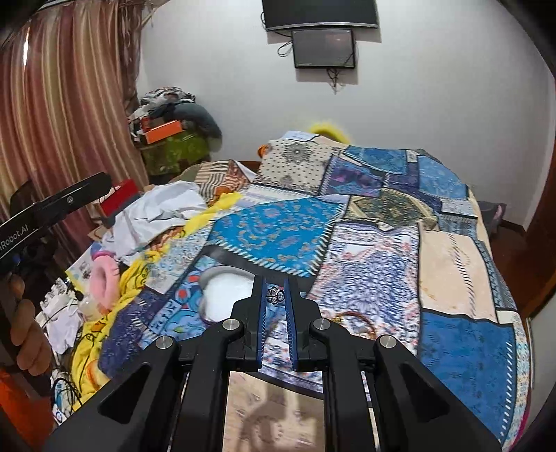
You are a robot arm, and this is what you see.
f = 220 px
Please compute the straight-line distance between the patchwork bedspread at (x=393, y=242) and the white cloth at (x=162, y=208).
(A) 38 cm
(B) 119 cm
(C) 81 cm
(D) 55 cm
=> C
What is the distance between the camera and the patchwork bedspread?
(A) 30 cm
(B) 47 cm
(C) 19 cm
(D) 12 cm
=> A
